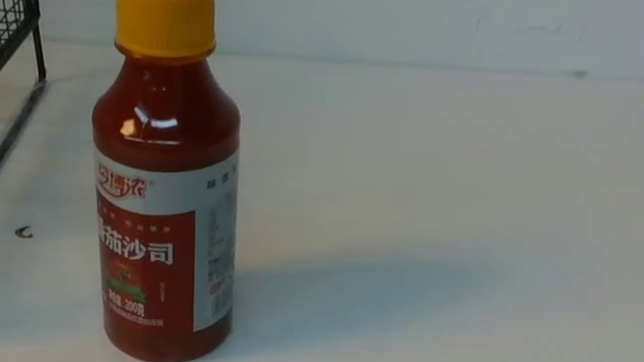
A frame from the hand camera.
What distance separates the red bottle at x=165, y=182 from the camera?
about 11.8 inches
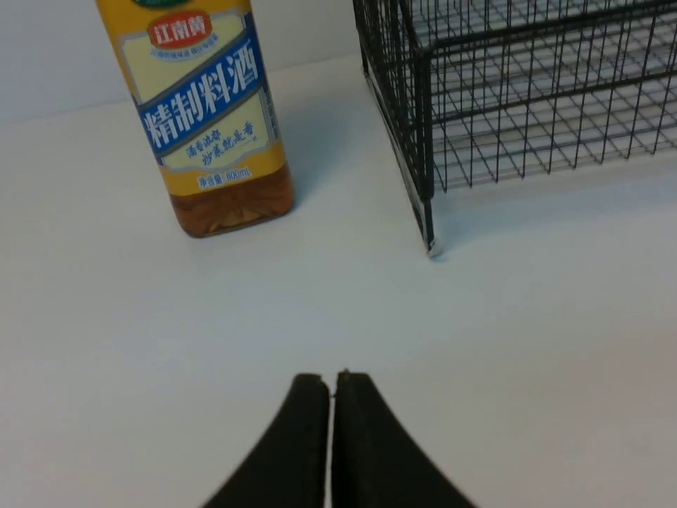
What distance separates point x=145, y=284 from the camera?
about 14.7 inches
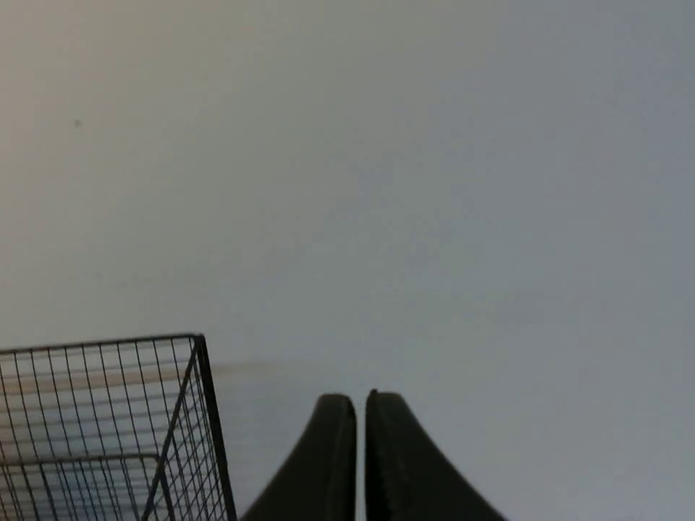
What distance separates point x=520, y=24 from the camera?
about 16.5 inches
